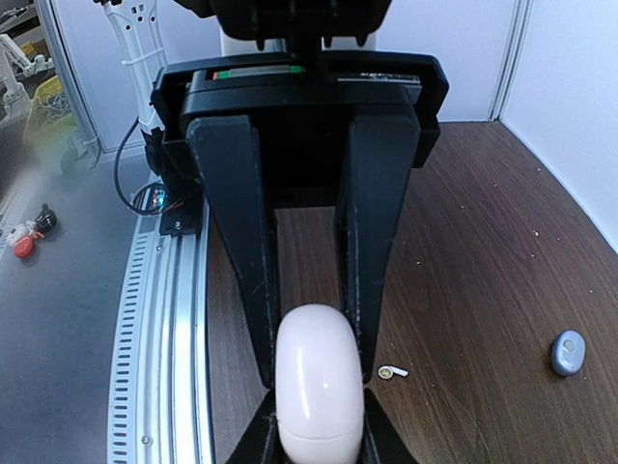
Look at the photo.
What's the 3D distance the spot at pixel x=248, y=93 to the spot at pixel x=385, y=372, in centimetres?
33.0

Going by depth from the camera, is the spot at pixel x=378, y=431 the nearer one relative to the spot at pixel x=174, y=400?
yes

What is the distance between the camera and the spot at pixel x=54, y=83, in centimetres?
72.2

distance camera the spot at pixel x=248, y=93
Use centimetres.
8.8

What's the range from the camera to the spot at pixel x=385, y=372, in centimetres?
33.4

